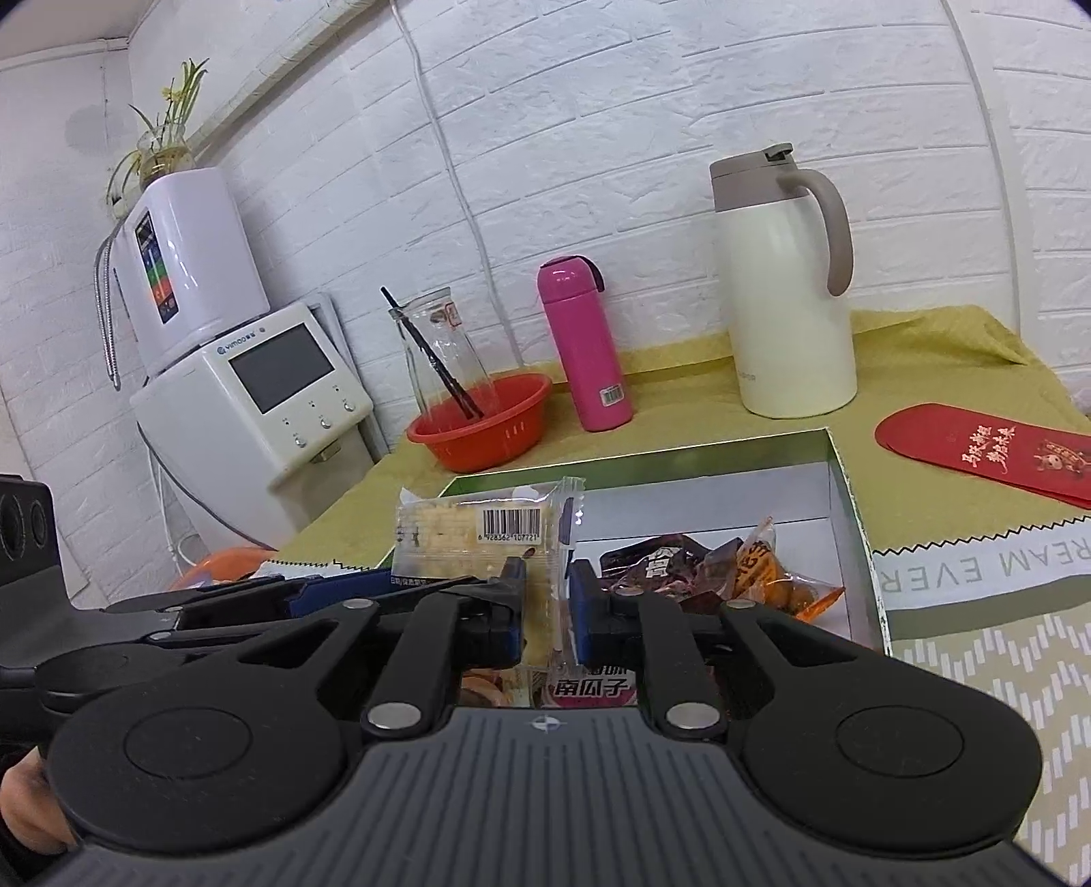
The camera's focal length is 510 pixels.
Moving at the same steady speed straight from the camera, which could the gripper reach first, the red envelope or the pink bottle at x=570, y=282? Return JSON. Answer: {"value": "the red envelope"}
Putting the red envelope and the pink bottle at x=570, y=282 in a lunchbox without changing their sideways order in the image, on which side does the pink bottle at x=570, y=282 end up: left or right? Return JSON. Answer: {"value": "left"}
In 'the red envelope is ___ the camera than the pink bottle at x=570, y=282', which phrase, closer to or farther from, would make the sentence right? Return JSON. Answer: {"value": "closer to"}
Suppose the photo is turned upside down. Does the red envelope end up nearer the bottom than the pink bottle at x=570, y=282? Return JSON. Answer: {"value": "no"}
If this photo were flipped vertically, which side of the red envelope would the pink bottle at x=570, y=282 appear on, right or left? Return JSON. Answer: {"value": "left"}
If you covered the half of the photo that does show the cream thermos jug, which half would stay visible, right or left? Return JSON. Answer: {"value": "left"}
